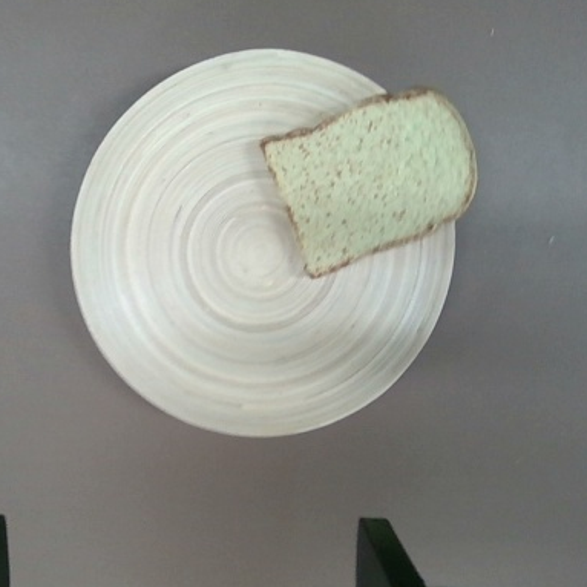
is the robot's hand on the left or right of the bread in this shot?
Left.
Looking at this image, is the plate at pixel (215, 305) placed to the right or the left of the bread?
Left.
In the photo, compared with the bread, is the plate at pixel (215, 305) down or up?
Down.
